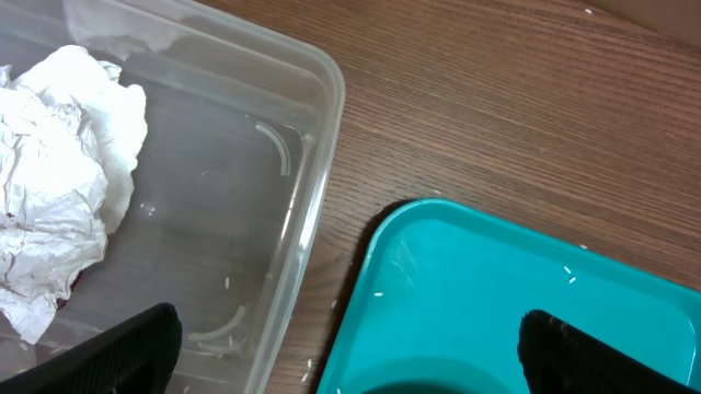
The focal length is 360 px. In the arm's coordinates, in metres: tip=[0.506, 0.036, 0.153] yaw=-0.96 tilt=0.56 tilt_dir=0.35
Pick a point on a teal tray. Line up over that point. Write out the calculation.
Teal tray: at (461, 269)
Where the gripper would land: (314, 264)
Error right in the picture ≈ 0.108 m
Error up in the picture ≈ -0.003 m
Picture right, in the arm's axes = (cos(yaw), sin(yaw)) = (cos(-0.96), sin(-0.96)) = (0.574, -0.819)
Picture up, in the arm's axes = (-sin(yaw), cos(yaw)) = (0.819, 0.574)
Move = error right * picture right + error up * picture up = 0.108 * (0.574, -0.819) + (-0.003) * (0.819, 0.574) = (0.060, -0.090) m
Target = tip + move = (0.506, 0.036) + (0.060, -0.090) = (0.566, -0.054) m
Length of the move = sqrt(0.060^2 + (-0.090)^2) = 0.108 m
Lined up before moving (within 0.02 m)? 0.108 >= 0.02, so no
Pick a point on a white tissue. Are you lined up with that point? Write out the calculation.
White tissue: at (71, 115)
Where the gripper would land: (314, 264)
Error right in the picture ≈ -0.131 m
Error up in the picture ≈ 0.083 m
Picture right, in the arm's axes = (cos(yaw), sin(yaw)) = (cos(-0.96), sin(-0.96)) = (0.574, -0.819)
Picture up, in the arm's axes = (-sin(yaw), cos(yaw)) = (0.819, 0.574)
Move = error right * picture right + error up * picture up = -0.131 * (0.574, -0.819) + 0.083 * (0.819, 0.574) = (-0.007, 0.155) m
Target = tip + move = (0.506, 0.036) + (-0.007, 0.155) = (0.499, 0.191) m
Length of the move = sqrt((-0.007)^2 + 0.155^2) = 0.155 m
Lined up (within 0.02 m)? 0.155 >= 0.02, so no
